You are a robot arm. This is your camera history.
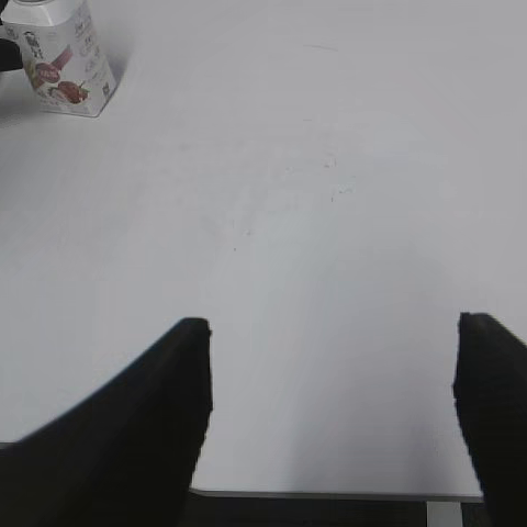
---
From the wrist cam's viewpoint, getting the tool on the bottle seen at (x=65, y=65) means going up.
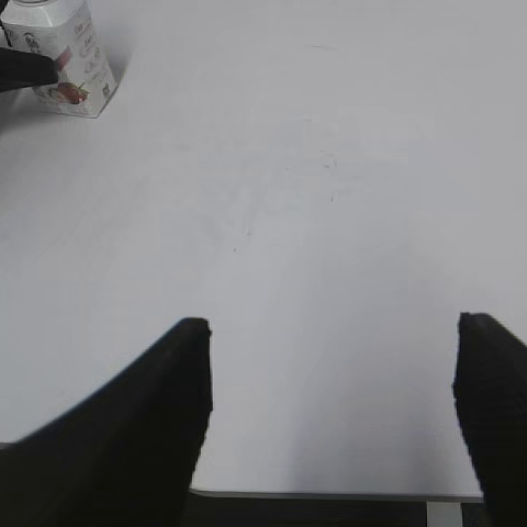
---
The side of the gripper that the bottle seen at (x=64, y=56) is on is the left.
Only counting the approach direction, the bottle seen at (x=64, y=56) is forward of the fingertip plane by 367 millimetres.
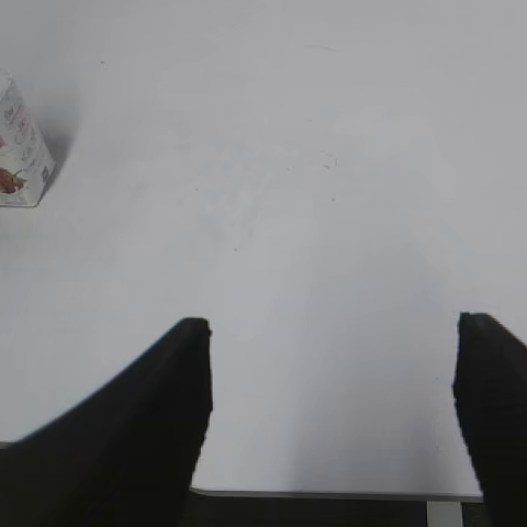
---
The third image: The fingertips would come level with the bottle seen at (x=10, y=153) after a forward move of 303 millimetres.
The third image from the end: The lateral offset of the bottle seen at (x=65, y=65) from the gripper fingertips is 215 millimetres left.
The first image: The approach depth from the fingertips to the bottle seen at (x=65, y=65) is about 374 millimetres.
